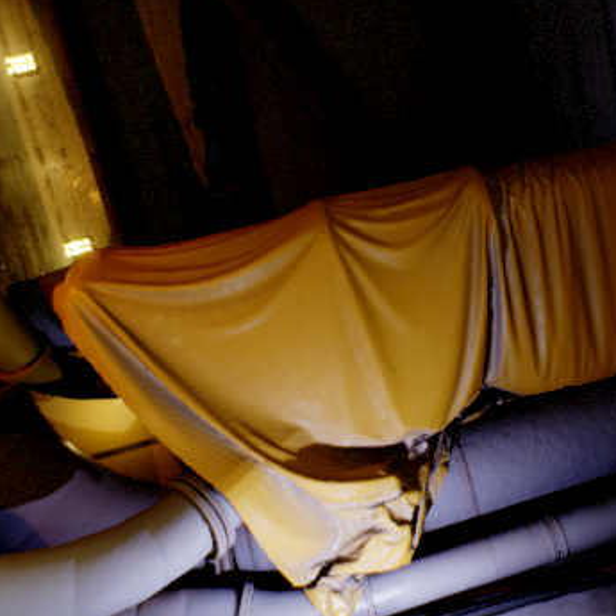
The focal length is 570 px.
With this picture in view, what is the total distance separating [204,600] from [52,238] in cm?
283

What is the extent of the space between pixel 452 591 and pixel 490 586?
25cm

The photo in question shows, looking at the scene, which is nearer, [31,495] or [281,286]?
[281,286]

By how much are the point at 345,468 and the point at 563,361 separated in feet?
5.25

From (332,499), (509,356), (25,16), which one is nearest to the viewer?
(332,499)

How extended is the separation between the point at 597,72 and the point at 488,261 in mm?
2344

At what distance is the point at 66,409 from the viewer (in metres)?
4.93

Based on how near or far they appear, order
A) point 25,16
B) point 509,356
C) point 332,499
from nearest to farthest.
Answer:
1. point 332,499
2. point 509,356
3. point 25,16

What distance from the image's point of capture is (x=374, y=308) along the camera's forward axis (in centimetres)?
345

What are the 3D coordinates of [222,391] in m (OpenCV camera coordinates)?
(-0.45, 0.46, 3.41)

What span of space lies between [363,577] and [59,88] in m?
3.98

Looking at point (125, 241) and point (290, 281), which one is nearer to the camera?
point (290, 281)

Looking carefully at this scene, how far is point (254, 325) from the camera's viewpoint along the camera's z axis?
341cm

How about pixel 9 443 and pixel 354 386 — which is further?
pixel 9 443

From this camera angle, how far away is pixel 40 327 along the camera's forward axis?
3552mm

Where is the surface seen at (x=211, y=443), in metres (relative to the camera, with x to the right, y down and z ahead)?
(-0.49, 0.72, 3.30)

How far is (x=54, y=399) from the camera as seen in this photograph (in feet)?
16.1

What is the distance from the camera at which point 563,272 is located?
11.3ft

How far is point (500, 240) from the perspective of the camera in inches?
134

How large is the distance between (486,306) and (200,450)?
1842 mm

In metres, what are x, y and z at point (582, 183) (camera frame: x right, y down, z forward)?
(1.75, -0.79, 3.34)

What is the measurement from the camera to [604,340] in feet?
11.9

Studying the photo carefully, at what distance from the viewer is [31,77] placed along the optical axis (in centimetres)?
445
